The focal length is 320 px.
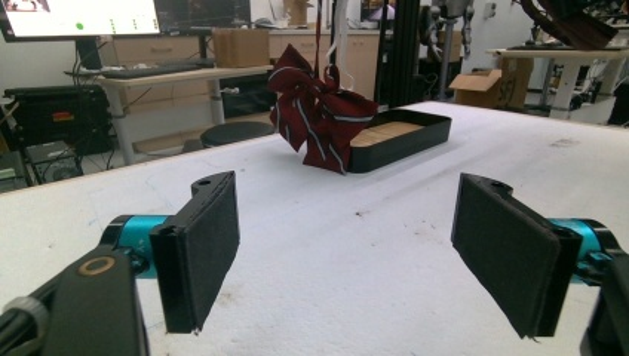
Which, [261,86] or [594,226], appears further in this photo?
[261,86]

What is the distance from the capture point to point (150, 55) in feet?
7.29

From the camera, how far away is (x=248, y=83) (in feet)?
8.95

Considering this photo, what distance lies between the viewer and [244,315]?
6.84 inches

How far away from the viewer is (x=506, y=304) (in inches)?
3.15

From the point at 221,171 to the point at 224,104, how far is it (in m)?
2.44

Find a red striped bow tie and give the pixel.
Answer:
(319, 111)

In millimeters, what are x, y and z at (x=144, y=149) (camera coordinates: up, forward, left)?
(190, 2100, 1114)

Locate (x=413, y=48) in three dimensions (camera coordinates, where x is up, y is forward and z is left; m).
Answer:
(1.007, 2.486, -0.761)

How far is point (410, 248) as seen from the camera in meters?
0.23

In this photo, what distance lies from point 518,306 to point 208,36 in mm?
1976

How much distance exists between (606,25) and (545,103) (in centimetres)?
363.7

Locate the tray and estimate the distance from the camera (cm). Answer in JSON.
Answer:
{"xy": [404, 137], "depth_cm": 38.0}

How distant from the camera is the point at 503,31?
3.37 metres

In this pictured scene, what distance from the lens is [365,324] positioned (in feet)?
0.55

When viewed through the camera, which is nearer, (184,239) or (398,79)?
(184,239)

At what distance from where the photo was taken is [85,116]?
85.03 inches

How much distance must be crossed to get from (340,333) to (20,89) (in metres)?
2.70

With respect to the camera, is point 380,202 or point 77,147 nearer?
point 380,202
